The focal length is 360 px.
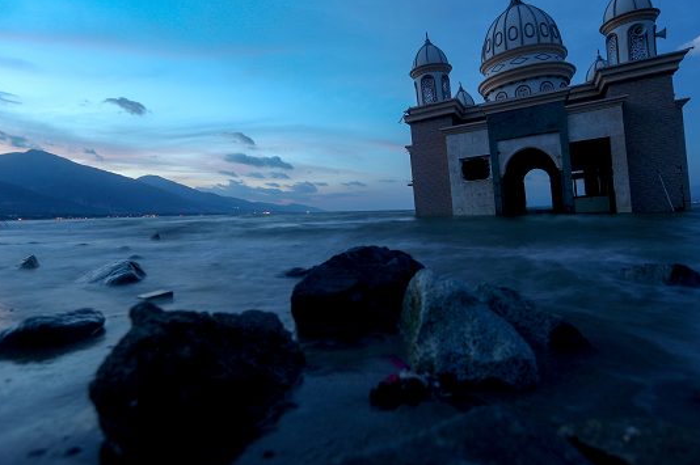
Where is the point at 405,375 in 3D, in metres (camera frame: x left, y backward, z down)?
(-0.35, -2.24, 0.89)

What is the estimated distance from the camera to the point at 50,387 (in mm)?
2387

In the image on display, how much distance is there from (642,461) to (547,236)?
910 cm

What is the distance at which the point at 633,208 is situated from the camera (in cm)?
1515

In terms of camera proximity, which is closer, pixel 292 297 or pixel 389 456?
pixel 389 456

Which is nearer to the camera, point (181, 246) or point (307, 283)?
point (307, 283)

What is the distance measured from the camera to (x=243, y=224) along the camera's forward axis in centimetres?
2242

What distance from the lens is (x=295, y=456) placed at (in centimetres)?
163

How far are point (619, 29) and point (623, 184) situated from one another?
9486 millimetres

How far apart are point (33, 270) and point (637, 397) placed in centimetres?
946

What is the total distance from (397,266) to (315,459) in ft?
9.23

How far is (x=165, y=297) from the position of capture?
4.74m

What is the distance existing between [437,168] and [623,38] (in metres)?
11.8

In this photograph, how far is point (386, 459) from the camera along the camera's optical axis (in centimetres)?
121

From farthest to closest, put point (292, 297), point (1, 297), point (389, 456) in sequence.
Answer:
point (1, 297), point (292, 297), point (389, 456)

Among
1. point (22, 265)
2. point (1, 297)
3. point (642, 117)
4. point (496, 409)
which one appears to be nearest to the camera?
point (496, 409)

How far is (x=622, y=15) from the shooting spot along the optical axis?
17839 millimetres

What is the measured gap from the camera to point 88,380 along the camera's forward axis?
2416mm

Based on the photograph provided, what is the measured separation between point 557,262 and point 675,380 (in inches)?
168

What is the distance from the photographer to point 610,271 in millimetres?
5244

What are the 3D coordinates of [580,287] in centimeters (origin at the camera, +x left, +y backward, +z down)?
(-304, -459, 73)

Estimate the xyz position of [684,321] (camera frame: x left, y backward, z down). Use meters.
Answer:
(-3.09, -3.16, 0.82)

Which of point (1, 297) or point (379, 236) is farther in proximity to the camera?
point (379, 236)
